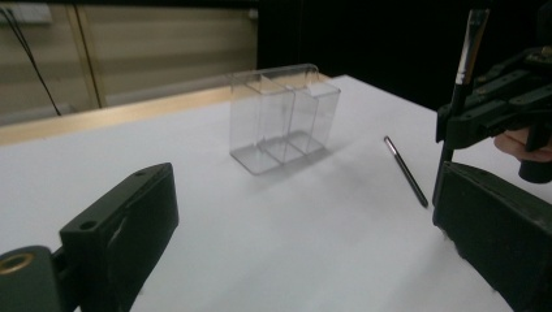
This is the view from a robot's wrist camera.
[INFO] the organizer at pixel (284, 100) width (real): 13.1 cm
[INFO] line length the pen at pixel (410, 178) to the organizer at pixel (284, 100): 19.2 cm
